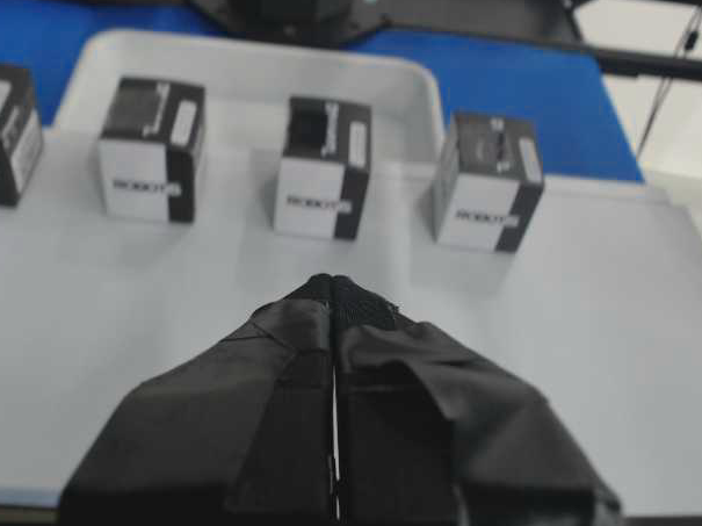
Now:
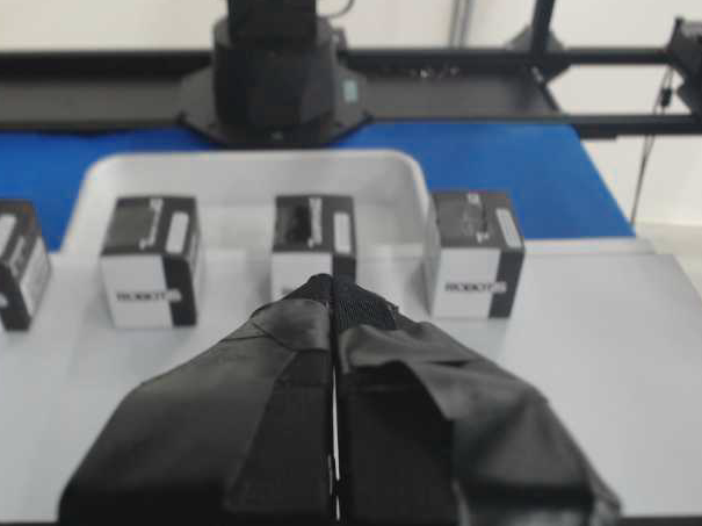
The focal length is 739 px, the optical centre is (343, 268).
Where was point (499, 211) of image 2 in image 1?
[522, 142]
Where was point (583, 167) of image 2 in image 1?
[601, 104]
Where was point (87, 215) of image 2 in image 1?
[84, 91]
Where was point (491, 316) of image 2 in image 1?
[498, 249]
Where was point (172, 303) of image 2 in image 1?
[170, 197]
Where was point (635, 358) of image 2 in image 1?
[637, 309]
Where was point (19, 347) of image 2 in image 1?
[6, 226]
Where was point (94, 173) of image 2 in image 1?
[95, 46]
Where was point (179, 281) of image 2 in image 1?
[180, 175]
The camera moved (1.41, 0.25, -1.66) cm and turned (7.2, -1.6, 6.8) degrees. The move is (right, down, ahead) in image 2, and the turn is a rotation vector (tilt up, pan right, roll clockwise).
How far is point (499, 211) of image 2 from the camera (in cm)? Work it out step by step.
Same point in image 1: (522, 142)
Lens distortion: small
Corrected for the turn = (522, 142) rotated by (-7.2, 1.6, -6.8) degrees = (530, 214)
Shift in x = 530 - 499 = 31 px
Pixels from centre = 530 - 343 = 187 px
Depth = (focal length * move right - pixels from centre * move ahead) / shift = (739 * 1.41 - 187 * (-1.66)) / 31 = (1041.99 - (-310.42)) / 31 = 1352.41 / 31 = 43.6 cm
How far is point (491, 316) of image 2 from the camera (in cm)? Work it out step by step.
Same point in image 1: (498, 249)
Lens distortion: small
Corrected for the turn = (498, 249) rotated by (-7.2, 1.6, -6.8) degrees = (522, 322)
Shift in x = 522 - 491 = 31 px
Pixels from centre = 522 - 343 = 179 px
Depth = (focal length * move right - pixels from centre * move ahead) / shift = (739 * 1.41 - 179 * (-1.66)) / 31 = (1041.99 - (-297.14)) / 31 = 1339.13 / 31 = 43.2 cm
